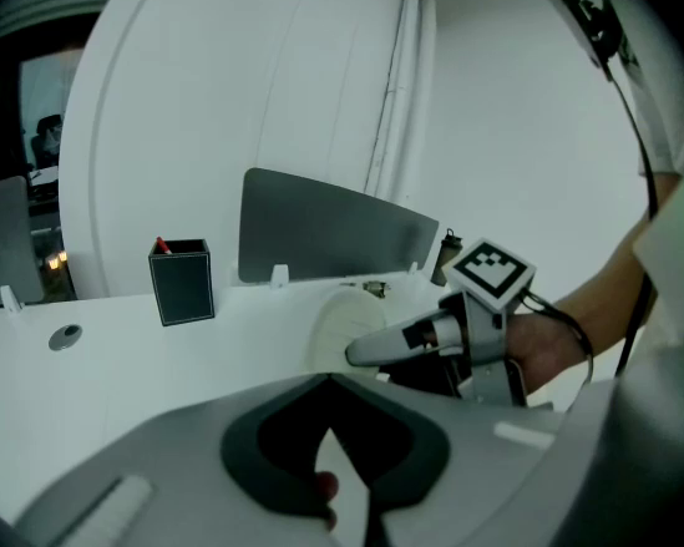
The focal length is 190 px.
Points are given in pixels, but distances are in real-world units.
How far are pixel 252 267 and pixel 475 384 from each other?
395 mm

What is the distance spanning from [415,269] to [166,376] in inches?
33.46

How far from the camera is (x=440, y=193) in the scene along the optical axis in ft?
2.768

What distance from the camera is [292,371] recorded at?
22.1 cm

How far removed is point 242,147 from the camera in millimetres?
430

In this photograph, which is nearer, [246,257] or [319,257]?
[246,257]

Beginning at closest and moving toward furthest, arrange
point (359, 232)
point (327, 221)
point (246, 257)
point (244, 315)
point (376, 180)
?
point (244, 315)
point (246, 257)
point (327, 221)
point (359, 232)
point (376, 180)

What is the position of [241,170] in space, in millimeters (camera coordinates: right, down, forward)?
(-283, -303, 456)

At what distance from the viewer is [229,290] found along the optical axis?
1.160 ft

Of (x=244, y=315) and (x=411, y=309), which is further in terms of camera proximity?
(x=411, y=309)

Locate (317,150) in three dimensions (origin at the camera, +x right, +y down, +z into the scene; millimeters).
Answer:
(-79, -435, 590)

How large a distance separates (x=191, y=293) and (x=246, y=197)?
0.193 m

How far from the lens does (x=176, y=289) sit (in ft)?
0.683

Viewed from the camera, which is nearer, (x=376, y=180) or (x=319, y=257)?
(x=319, y=257)

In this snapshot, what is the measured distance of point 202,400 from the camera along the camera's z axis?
5.63 inches

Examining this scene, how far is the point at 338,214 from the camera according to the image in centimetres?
44.6

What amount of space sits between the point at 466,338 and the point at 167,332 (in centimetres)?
37.1

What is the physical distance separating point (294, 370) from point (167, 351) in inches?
7.00

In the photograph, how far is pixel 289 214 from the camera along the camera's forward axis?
371 mm

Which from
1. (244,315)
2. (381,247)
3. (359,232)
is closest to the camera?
(244,315)

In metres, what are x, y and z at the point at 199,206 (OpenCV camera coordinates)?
(-0.385, -0.191, 0.416)

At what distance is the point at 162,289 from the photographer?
0.634 feet

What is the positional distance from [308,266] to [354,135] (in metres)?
0.588
